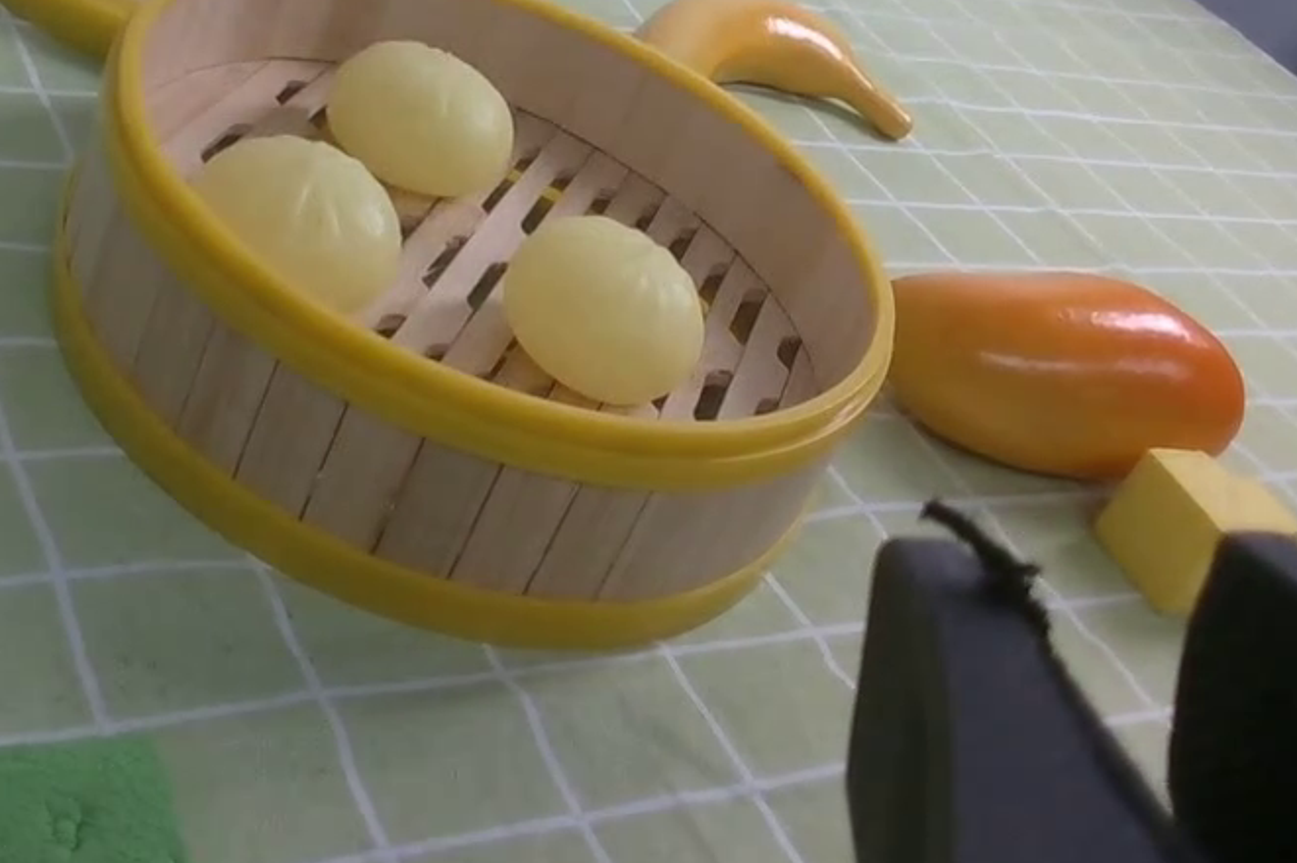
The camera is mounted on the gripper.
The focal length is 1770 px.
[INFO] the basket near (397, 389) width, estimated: 18.9 cm.
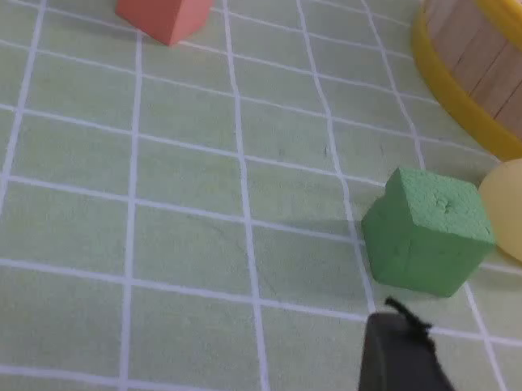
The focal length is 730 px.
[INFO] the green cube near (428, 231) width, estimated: 5.2 cm.
